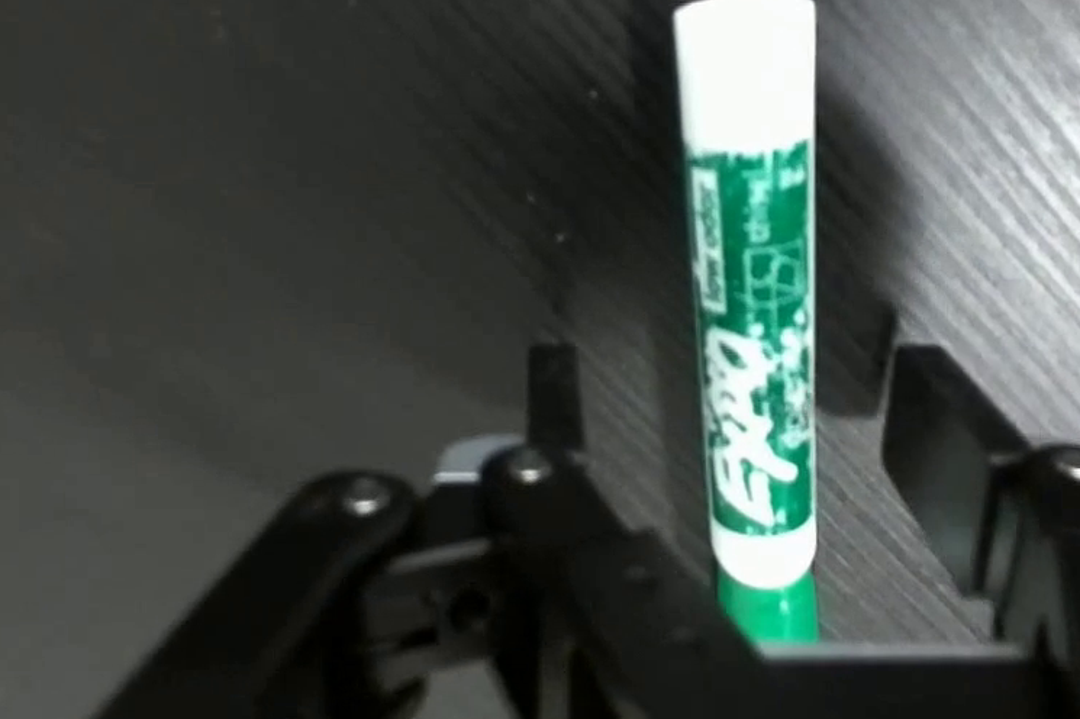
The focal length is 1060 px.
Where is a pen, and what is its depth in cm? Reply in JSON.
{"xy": [757, 319], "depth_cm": 14.6}
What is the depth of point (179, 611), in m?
0.20
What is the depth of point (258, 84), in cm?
15.6
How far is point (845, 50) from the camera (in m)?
0.15
